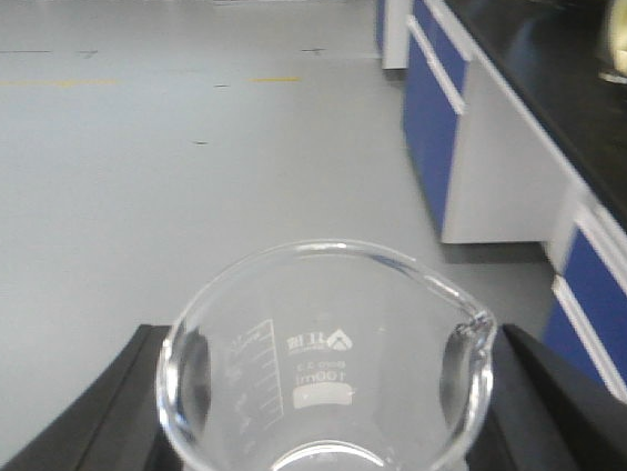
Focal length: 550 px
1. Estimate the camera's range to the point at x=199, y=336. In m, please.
0.12
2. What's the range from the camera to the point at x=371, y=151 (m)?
2.33
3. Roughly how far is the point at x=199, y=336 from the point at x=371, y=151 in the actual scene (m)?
2.26
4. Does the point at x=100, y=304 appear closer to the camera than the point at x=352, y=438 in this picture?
Nope.
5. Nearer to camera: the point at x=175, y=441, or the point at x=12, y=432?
point at x=175, y=441
